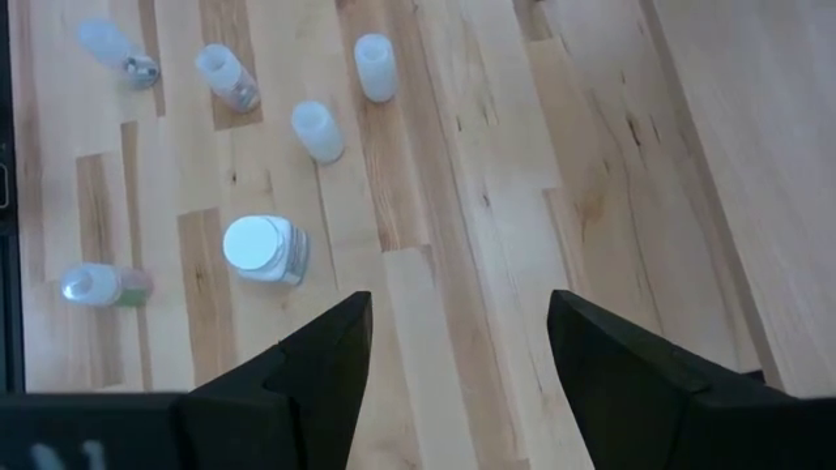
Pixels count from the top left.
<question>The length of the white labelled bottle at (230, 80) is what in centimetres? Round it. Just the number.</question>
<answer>6</answer>
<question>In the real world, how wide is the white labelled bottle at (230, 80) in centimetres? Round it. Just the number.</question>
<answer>3</answer>
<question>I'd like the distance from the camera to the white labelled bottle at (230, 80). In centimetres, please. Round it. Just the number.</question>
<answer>35</answer>
